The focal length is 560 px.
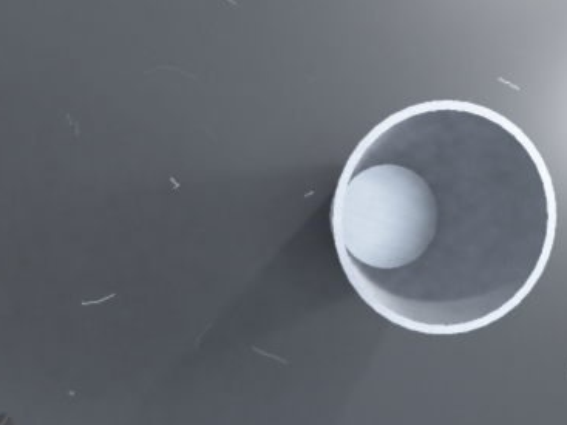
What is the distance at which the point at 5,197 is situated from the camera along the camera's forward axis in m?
0.27

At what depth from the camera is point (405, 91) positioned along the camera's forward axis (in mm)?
281

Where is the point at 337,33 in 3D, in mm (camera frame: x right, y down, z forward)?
(27, -87, 278)

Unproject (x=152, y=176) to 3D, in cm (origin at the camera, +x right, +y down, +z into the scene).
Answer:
(-6.2, -1.6, 27.2)

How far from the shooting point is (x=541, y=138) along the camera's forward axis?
286 millimetres

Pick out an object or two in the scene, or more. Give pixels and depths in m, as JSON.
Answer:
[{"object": "cup", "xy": [444, 217], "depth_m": 0.271}]

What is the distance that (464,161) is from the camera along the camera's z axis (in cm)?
23.4

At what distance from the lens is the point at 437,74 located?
282 mm

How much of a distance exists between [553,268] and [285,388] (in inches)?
6.17

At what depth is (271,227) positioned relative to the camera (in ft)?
0.91

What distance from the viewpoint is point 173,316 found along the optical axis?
10.75 inches

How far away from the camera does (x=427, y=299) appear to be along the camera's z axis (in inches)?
8.83
